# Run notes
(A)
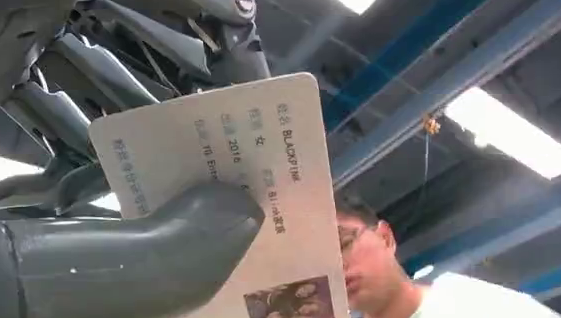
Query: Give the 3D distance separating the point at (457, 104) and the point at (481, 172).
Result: roughly 1.100 metres
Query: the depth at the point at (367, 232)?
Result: roughly 0.792 metres
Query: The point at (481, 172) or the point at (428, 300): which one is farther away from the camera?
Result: the point at (481, 172)
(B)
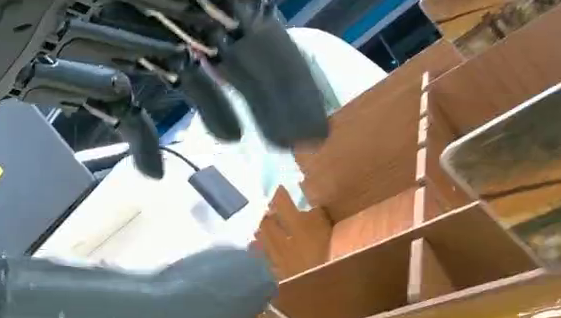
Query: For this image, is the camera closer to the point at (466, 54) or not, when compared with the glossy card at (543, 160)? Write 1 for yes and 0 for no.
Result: 0
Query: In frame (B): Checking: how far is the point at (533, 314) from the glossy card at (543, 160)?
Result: roughly 0.034 metres
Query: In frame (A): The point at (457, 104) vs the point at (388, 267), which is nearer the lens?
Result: the point at (388, 267)
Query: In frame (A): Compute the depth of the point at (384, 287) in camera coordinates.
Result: roughly 0.774 metres
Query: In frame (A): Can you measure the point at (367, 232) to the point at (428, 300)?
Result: roughly 0.158 metres
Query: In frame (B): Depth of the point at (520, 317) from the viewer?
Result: roughly 0.090 metres
